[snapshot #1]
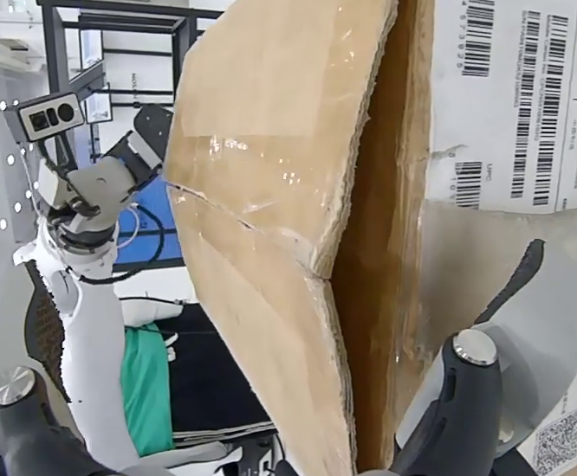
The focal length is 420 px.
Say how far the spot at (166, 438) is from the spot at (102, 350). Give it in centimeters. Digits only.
41.7
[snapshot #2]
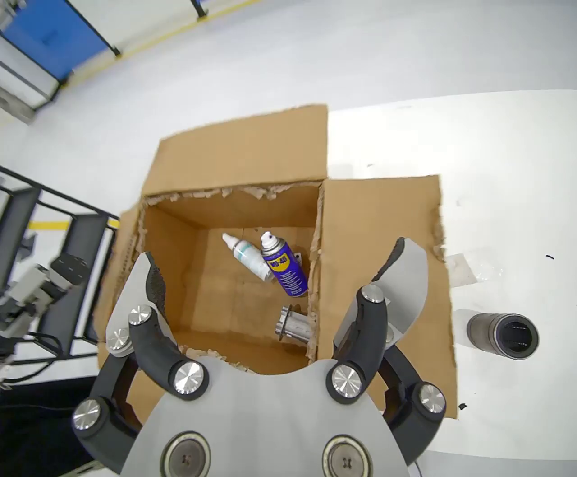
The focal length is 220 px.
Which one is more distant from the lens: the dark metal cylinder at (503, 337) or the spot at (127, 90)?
spot at (127, 90)
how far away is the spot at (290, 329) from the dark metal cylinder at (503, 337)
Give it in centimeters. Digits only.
26.9
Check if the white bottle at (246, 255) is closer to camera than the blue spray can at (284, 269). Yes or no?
no
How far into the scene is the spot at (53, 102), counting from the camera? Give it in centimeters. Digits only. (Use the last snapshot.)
294.2
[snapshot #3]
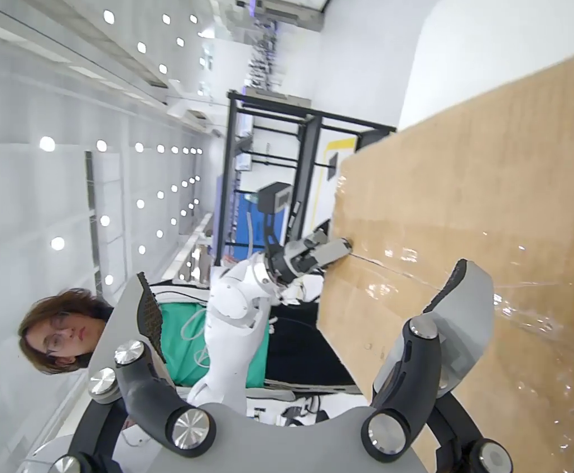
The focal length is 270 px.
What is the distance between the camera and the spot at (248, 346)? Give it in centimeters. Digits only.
47.5
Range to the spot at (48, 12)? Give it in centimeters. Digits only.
345.0
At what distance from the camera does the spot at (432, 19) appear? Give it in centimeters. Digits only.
43.5
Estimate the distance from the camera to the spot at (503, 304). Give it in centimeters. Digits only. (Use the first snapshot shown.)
8.5
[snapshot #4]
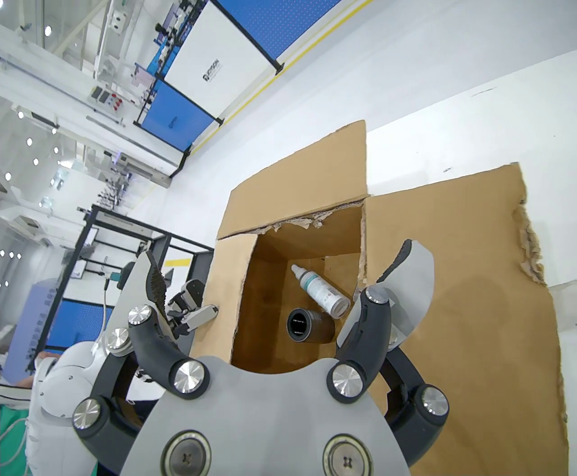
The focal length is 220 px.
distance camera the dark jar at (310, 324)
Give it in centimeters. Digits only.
34.3
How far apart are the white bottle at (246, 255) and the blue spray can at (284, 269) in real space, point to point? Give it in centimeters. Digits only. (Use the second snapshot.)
10.1
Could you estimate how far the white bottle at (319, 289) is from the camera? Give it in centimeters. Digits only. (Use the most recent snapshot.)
37.9
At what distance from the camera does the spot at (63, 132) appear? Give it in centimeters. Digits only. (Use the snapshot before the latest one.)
371.7
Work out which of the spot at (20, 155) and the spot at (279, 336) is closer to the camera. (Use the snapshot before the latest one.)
spot at (279, 336)
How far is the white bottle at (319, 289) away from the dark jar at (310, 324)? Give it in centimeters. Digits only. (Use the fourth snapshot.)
6.3
